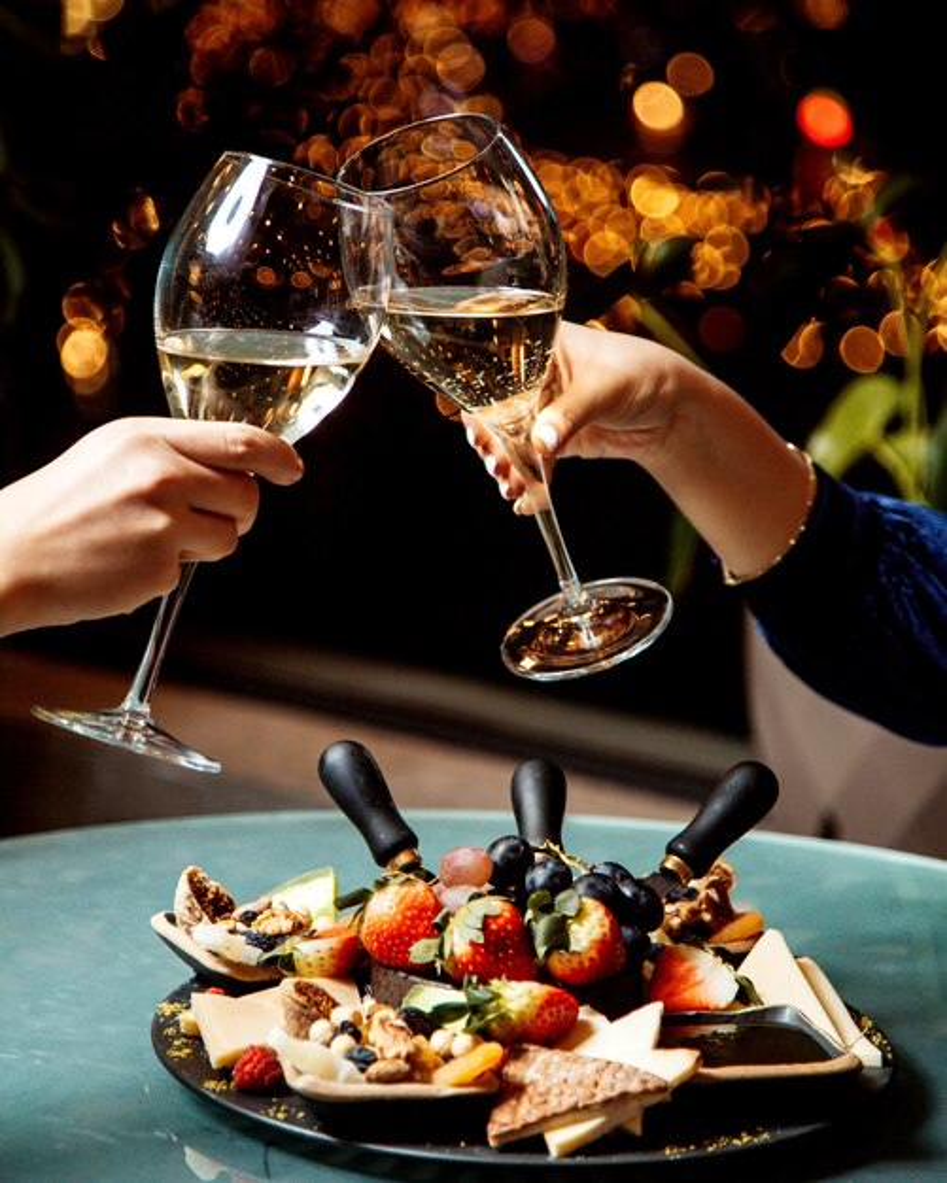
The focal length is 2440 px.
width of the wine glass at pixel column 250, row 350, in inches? It measures about 3.1 in.
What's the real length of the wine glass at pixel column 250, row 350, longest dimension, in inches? It measures roughly 9.2 in.
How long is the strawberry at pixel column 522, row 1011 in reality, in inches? Around 1.6 in long.
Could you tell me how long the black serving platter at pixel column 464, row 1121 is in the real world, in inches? Around 10.3 in long.
